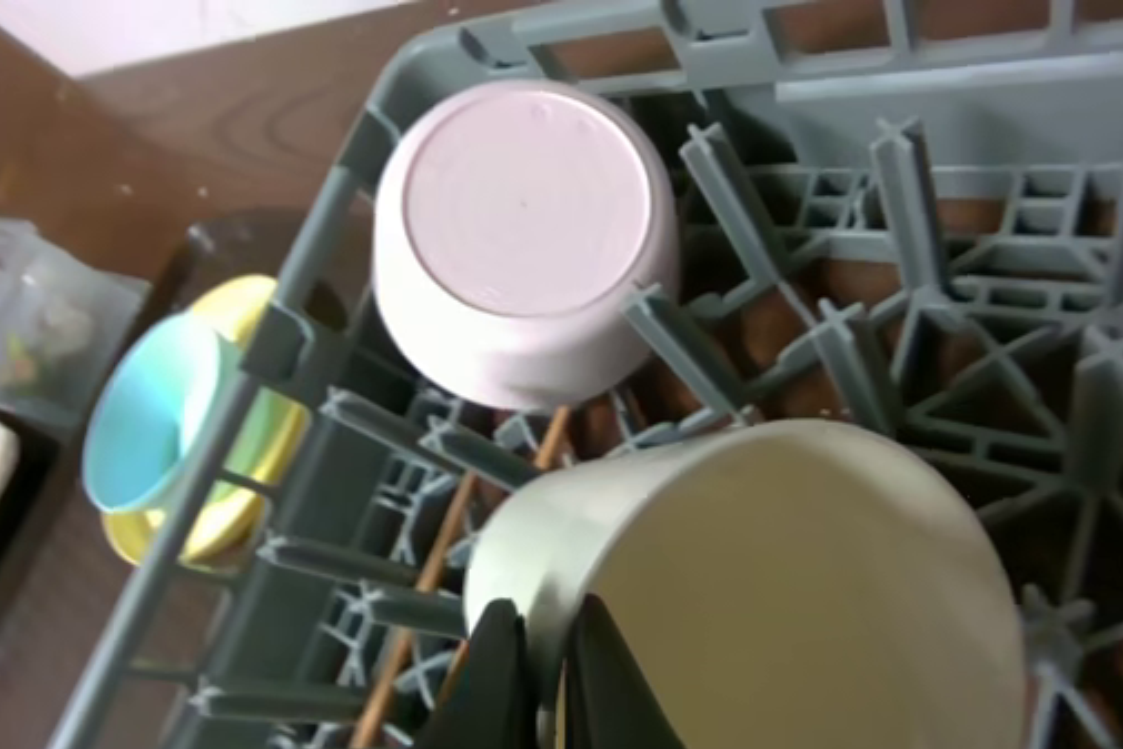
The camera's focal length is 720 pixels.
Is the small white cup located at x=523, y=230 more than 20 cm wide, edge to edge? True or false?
False

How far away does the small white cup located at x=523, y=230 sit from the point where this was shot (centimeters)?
It's about 23.1 cm away.

